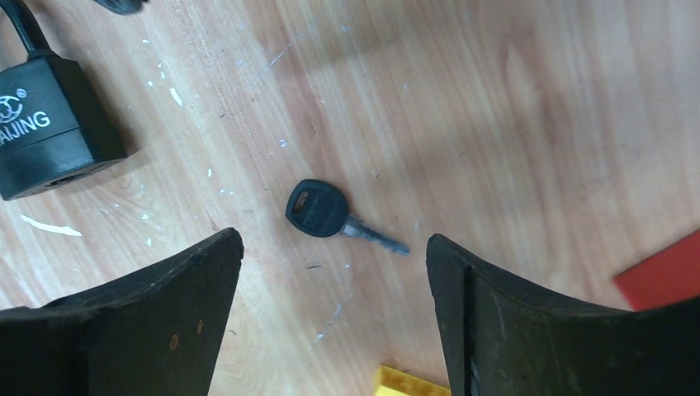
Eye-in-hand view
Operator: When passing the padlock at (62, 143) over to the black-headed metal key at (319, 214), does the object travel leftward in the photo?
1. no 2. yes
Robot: 1
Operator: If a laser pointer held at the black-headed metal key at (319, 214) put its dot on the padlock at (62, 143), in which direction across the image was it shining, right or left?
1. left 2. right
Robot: 1
